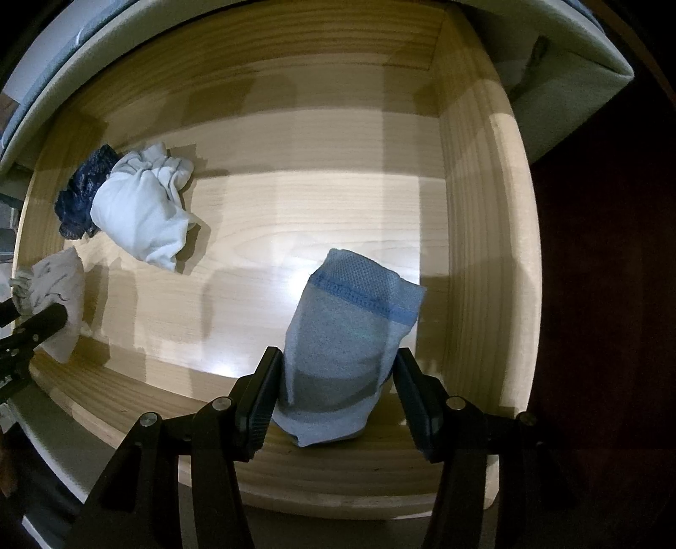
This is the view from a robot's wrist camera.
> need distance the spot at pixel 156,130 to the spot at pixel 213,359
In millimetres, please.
217
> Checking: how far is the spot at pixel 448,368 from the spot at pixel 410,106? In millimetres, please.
185
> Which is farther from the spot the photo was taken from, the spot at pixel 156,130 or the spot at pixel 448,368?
spot at pixel 156,130
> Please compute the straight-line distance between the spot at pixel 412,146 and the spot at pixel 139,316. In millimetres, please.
238
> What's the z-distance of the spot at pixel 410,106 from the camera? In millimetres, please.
156
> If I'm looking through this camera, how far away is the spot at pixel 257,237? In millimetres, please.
157
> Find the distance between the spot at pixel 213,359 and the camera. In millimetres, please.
155
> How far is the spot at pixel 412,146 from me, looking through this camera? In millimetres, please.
155
